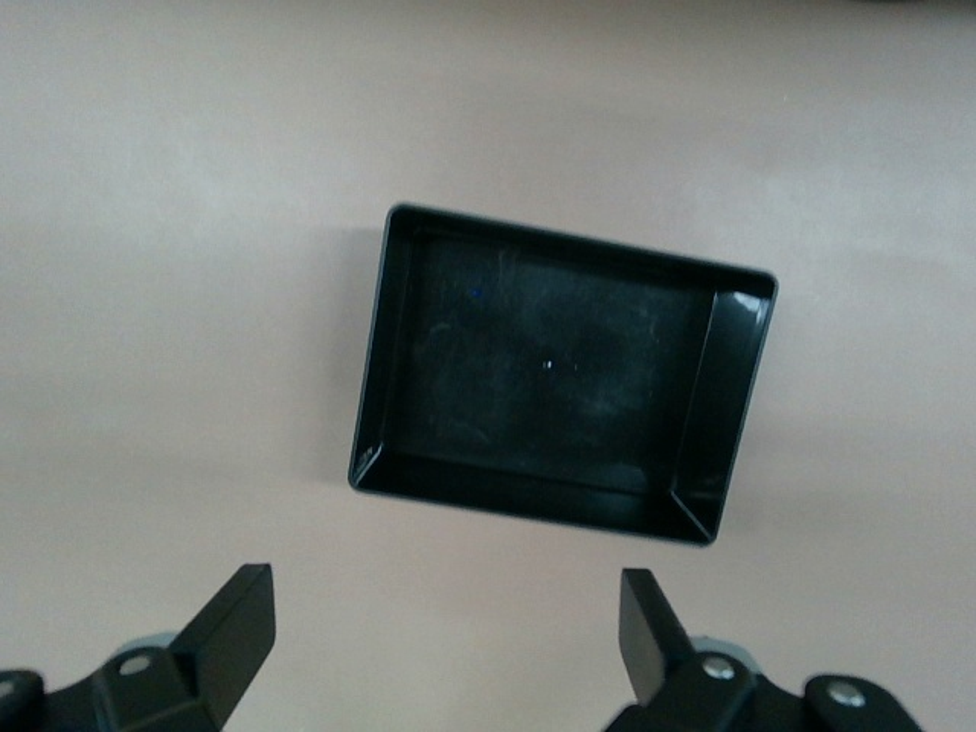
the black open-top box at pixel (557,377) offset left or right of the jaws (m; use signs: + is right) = 0.08
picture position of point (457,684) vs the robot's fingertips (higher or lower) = lower
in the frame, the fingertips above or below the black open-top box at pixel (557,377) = below
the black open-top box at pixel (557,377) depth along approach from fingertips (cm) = 43
